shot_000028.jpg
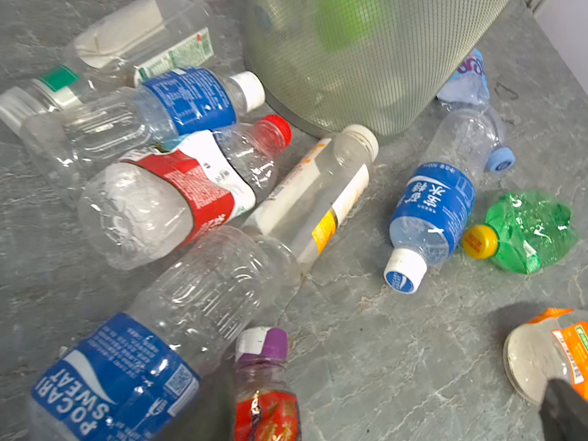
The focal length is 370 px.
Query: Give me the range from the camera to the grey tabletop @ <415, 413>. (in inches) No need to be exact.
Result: 11
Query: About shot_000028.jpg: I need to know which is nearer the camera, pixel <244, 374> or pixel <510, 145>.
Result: pixel <244, 374>
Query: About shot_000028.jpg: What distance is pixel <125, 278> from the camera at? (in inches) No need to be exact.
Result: 12
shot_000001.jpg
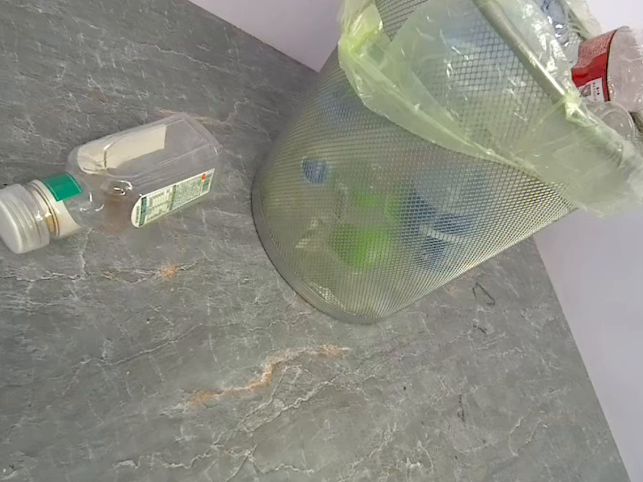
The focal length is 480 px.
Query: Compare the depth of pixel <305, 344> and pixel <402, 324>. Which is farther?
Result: pixel <402, 324>
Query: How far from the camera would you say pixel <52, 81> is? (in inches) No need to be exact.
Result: 17
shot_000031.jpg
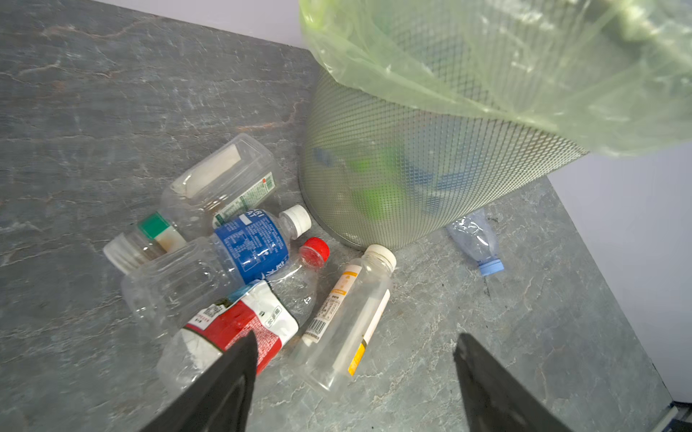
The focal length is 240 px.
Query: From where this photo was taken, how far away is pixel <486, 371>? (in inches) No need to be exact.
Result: 3
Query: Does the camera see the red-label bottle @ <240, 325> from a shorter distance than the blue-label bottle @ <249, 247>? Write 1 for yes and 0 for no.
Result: 1
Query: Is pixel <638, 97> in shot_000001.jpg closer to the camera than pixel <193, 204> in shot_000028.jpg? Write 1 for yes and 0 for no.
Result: 0
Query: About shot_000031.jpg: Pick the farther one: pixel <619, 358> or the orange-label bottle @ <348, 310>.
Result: pixel <619, 358>
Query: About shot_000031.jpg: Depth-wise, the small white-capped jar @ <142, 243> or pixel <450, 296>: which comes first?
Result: small white-capped jar @ <142, 243>
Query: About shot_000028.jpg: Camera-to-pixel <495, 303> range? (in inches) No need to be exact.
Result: 14
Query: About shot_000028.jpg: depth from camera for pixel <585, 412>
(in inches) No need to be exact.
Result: 3
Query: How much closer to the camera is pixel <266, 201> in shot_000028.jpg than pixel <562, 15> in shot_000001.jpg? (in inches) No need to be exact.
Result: 4
